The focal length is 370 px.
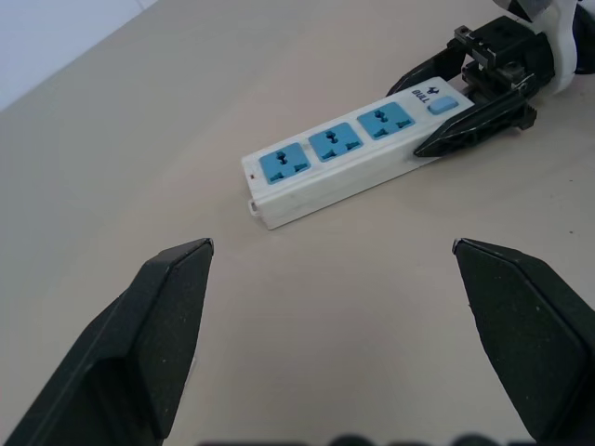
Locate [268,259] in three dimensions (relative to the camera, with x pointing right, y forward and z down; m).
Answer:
(-0.021, 0.260, 0.026)

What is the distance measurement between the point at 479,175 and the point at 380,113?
0.280ft

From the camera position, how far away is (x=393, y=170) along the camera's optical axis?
269 mm

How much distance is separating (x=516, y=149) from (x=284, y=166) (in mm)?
167

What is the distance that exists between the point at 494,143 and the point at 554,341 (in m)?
0.24

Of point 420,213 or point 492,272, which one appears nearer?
point 492,272

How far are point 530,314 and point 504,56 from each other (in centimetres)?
24.2

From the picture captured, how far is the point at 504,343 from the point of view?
79mm

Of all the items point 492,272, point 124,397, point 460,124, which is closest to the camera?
point 124,397

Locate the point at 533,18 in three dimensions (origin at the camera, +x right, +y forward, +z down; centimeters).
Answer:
(15.7, 24.3, -13.7)

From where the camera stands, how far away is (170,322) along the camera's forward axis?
0.232 ft

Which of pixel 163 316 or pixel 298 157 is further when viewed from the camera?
pixel 298 157

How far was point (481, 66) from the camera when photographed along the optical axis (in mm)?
270

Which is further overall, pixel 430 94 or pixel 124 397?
pixel 430 94

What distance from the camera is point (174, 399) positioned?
7.2 centimetres

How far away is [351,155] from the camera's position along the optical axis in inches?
10.27

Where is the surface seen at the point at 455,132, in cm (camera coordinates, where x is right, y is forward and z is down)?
(10.6, 24.7, -6.2)

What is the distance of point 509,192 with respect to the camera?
9.55 inches

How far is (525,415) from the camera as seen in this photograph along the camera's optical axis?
73mm

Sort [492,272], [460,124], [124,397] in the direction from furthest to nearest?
[460,124]
[492,272]
[124,397]

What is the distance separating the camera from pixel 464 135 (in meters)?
0.25

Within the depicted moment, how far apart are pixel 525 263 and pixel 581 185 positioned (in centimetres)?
21.0
